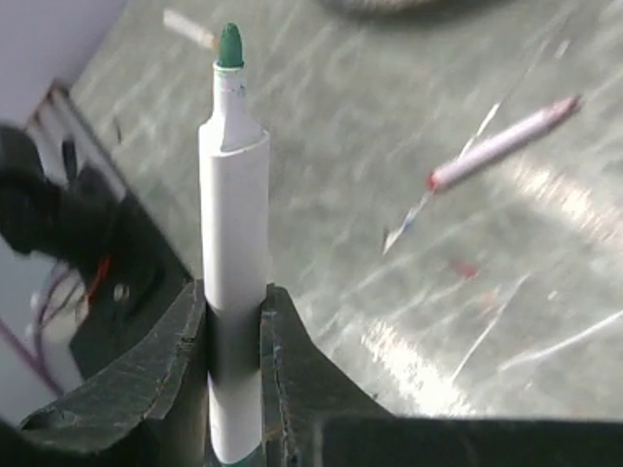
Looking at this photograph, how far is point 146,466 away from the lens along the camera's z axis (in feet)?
0.21

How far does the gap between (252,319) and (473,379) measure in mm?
217

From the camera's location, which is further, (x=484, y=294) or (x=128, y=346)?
(x=128, y=346)

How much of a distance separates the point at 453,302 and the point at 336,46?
22.1 centimetres

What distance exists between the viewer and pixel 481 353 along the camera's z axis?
32.3 cm

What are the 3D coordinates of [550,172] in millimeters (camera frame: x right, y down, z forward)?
(120, -31, 334)

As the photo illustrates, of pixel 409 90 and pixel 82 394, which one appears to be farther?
pixel 409 90

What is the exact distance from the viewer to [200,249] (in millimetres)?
485

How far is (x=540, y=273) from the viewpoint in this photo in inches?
12.60

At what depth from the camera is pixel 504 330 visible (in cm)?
32.0

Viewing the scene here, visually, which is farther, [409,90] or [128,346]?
[128,346]

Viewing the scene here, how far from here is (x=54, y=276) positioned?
596 mm

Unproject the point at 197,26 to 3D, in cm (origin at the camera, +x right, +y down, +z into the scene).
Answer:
(-11.0, -19.8, 60.3)

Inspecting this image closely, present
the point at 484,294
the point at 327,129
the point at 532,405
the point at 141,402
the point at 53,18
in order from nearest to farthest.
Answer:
the point at 141,402
the point at 532,405
the point at 484,294
the point at 327,129
the point at 53,18

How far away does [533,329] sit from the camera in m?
0.31

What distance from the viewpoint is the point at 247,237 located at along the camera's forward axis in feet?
0.40

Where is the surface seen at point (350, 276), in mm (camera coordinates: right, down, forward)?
(23, 26, 388)

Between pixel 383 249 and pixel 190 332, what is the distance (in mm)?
278

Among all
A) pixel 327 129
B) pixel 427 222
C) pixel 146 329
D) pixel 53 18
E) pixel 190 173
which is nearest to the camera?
pixel 427 222

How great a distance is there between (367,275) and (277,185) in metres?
0.11

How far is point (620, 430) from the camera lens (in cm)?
3.6

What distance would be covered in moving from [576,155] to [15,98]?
2.131 ft

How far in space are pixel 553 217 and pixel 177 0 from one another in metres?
0.47
